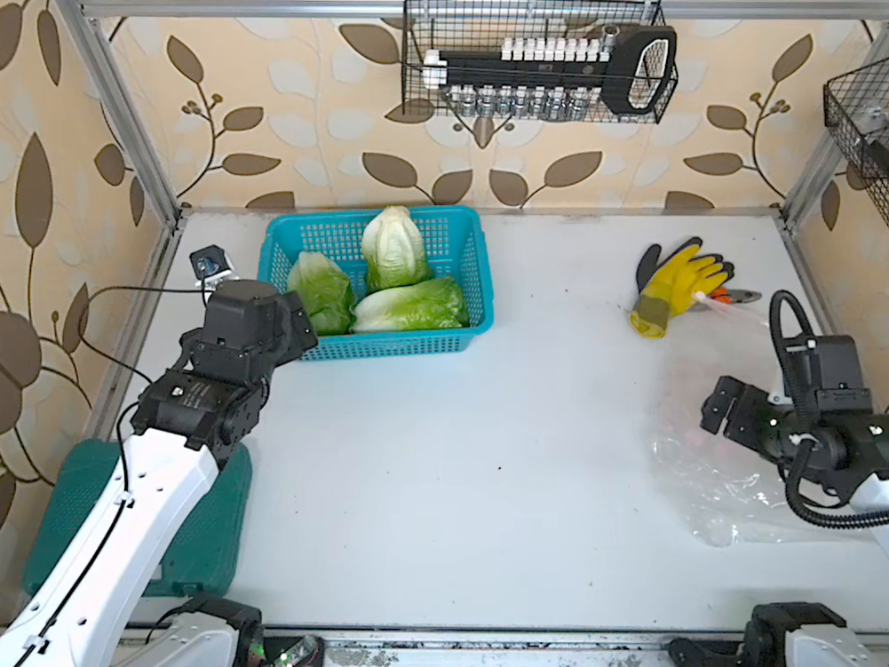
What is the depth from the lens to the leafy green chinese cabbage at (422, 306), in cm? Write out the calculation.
Actual size ≈ 12.9 cm
Edge pixels: (379, 313), (464, 300)
Size in the image = √((464 - 379)² + (313 - 300)²) = 86 px
Focal length ≈ 650 px
Distance = focal length · actual size / size in the image = 650 · 12.9 / 86 = 97.5 cm
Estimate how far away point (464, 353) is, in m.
1.049
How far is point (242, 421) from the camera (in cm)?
54.7
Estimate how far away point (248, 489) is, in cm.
90.7
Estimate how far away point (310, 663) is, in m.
0.754
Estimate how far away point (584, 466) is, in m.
0.909
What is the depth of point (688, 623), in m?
0.791
